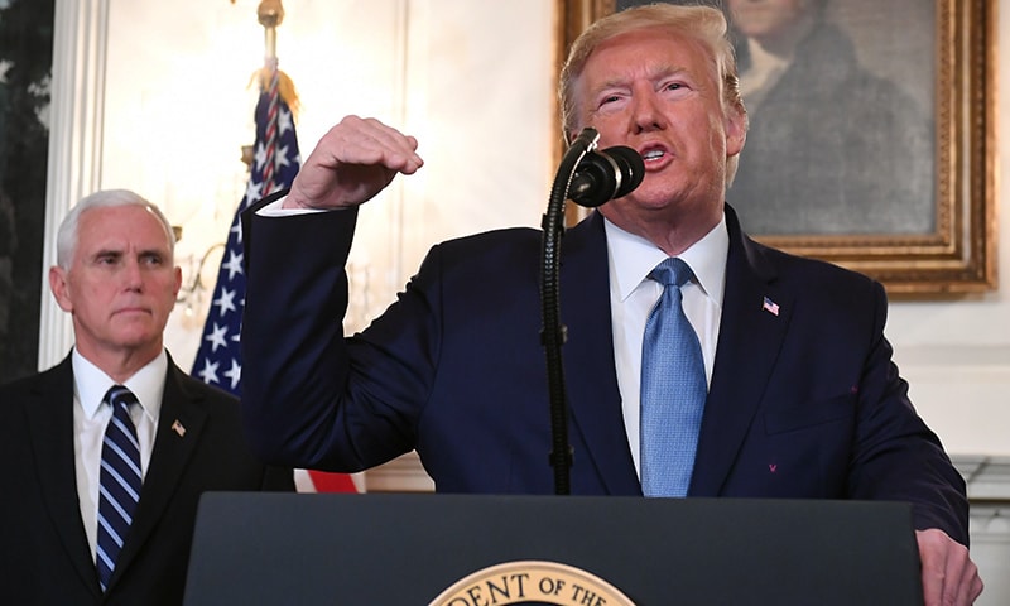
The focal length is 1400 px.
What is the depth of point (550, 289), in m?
1.352
